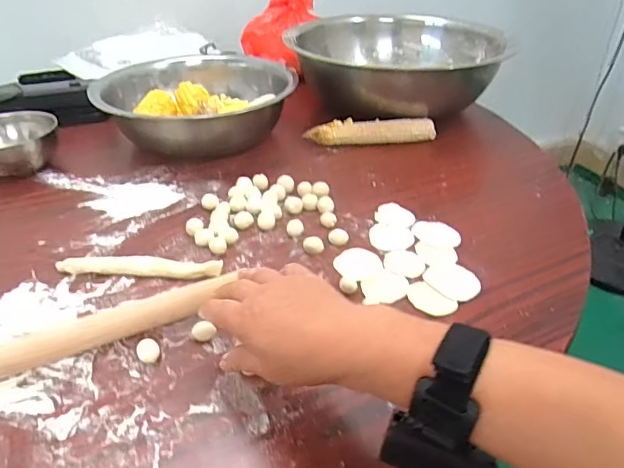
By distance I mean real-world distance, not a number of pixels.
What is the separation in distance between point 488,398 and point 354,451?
0.14 metres

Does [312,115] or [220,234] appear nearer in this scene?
[220,234]

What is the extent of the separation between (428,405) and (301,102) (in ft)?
2.44

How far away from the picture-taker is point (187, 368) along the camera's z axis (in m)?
0.41

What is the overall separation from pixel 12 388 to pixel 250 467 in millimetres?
217

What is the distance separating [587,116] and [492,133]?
1.87 m

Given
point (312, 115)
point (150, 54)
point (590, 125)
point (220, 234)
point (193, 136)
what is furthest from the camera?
point (590, 125)

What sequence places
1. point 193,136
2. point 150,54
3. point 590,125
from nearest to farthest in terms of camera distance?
1. point 193,136
2. point 150,54
3. point 590,125

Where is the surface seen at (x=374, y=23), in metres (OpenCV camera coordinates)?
(0.133, -0.448, 0.996)

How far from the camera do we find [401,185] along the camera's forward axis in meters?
0.69

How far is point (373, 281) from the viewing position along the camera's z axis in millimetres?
503

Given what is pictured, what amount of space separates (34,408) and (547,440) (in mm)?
373

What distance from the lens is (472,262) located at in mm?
531

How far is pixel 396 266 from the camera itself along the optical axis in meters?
0.53

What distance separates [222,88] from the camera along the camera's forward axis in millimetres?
872

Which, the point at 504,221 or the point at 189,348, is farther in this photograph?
the point at 504,221

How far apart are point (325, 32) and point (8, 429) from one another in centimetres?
89.7

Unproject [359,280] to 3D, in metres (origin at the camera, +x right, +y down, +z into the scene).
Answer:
(0.051, 0.049, 0.501)

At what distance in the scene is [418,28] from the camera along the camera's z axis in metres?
0.99

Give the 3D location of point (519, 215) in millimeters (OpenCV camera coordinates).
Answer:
(281, -25, 628)

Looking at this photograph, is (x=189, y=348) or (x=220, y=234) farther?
(x=220, y=234)

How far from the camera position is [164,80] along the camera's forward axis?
0.84 meters

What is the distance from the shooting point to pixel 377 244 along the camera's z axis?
0.56 metres
